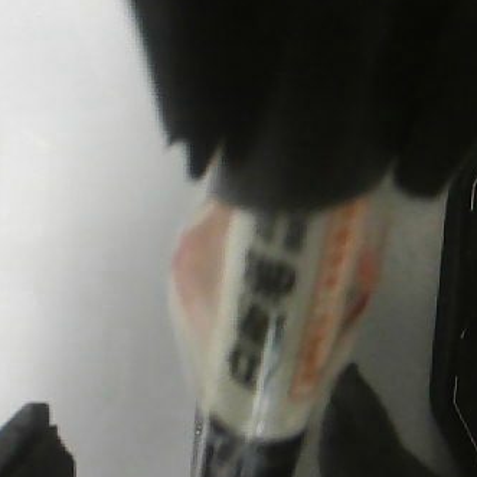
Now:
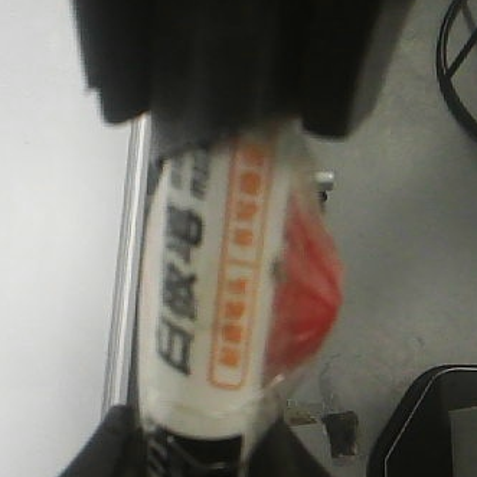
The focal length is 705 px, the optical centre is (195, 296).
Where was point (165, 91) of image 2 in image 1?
on the gripper
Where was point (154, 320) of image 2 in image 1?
moved
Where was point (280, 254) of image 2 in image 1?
moved
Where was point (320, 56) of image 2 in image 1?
on the gripper
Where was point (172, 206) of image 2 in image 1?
moved
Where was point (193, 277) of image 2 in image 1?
moved
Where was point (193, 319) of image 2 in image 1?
moved
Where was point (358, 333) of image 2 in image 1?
hidden
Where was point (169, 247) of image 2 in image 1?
moved
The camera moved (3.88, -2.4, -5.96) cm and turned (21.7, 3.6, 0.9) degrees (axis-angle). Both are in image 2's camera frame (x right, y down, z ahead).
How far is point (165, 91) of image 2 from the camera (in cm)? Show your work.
Same point in image 1: it moves with the camera, so can't triangulate
Estimated depth ≈ 7.6 cm
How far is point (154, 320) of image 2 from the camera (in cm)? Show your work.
Same point in image 1: it moved, so can't triangulate
Estimated depth ≈ 9.0 cm
